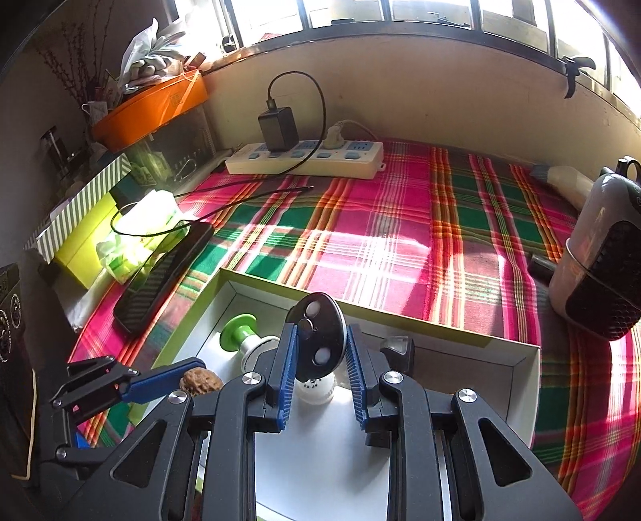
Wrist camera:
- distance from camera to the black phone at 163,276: 235 mm
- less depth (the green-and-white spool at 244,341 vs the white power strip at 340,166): The green-and-white spool
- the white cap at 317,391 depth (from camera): 130 mm
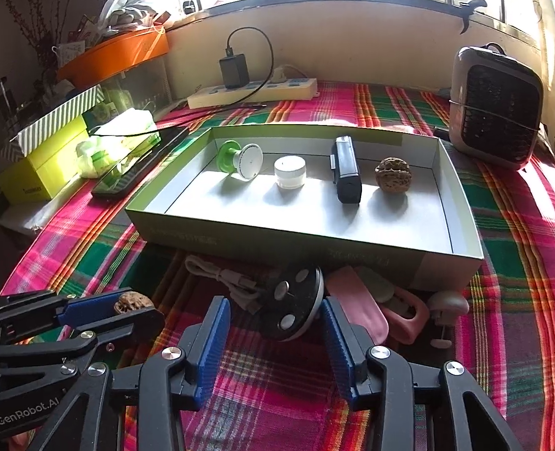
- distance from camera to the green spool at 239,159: 218 mm
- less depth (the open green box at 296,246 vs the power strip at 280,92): The open green box
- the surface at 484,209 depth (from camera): 175 mm
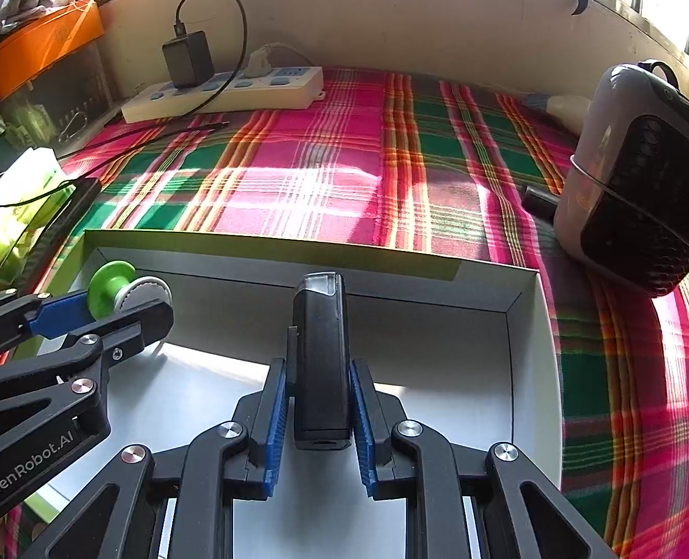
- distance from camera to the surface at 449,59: 321 mm
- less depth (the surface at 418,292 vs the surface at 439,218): The surface at 418,292
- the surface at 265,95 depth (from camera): 268 mm
